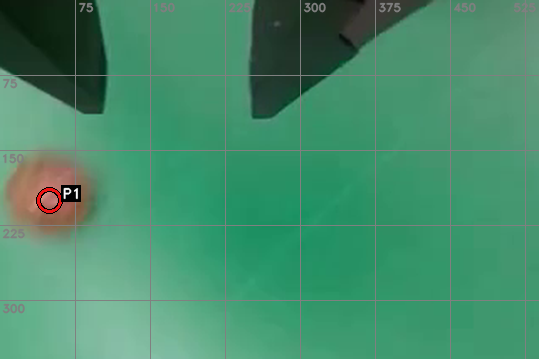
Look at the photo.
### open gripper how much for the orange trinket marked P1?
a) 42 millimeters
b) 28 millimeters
b

